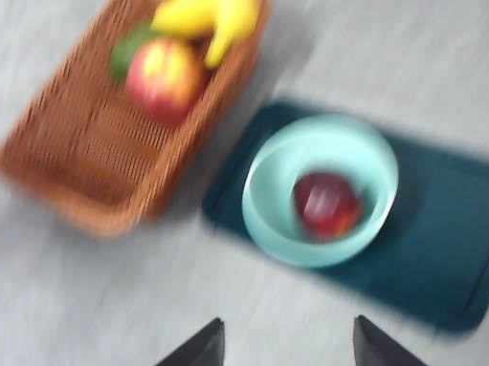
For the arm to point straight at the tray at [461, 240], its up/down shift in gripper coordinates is 6.6 cm down.
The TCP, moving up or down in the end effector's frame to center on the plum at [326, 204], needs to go 3.2 cm down.
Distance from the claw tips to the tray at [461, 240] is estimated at 27.2 cm.
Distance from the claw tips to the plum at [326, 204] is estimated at 21.8 cm.
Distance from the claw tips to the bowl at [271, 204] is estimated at 25.4 cm.
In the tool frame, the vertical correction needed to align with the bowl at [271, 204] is 4.4 cm down.
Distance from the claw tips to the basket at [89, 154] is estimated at 42.3 cm.
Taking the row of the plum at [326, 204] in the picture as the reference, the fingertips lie below it.
